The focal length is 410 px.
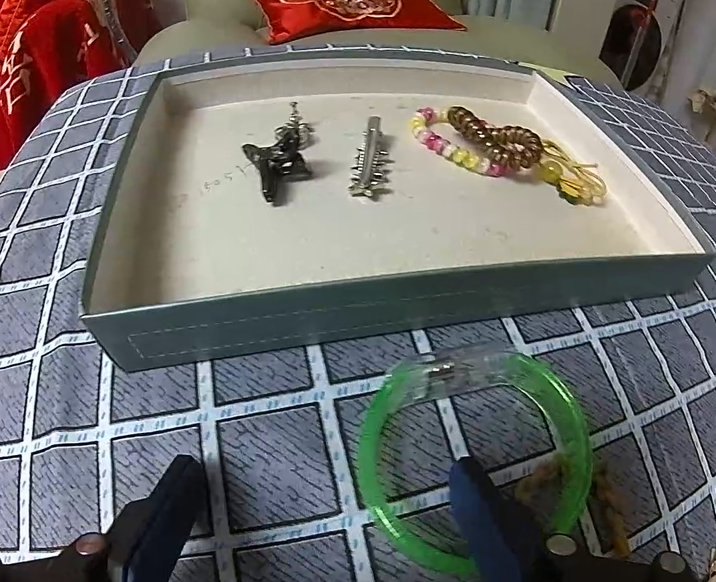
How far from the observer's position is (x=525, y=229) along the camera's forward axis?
0.19 metres

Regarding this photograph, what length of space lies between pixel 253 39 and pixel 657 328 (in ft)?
2.55

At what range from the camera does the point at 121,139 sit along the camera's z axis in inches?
9.28

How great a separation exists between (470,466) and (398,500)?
0.086 ft

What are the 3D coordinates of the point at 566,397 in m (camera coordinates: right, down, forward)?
(0.072, 0.034, 0.124)

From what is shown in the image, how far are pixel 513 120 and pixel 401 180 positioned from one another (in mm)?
145

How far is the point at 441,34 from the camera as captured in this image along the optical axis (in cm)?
71.3

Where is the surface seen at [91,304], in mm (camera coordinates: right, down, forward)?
(-83, 1, 110)

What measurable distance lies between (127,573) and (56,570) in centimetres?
1.5

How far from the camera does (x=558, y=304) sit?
0.527 ft

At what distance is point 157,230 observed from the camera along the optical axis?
172 mm

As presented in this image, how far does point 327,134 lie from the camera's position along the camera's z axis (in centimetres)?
23.0

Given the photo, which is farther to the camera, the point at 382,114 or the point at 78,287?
the point at 382,114

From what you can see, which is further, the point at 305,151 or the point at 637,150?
the point at 637,150

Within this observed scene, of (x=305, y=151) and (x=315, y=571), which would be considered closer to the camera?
(x=315, y=571)

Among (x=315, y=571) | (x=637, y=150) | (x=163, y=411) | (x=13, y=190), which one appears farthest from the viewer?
(x=637, y=150)

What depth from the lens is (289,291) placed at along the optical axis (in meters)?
0.12

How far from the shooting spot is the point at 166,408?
0.404 feet

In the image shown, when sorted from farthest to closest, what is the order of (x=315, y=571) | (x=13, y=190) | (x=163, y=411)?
(x=13, y=190) → (x=163, y=411) → (x=315, y=571)

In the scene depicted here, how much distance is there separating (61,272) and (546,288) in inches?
8.34

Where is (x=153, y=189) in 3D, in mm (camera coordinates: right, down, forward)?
(-102, -55, 189)

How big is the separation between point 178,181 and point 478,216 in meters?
0.15

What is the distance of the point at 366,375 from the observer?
0.454 ft
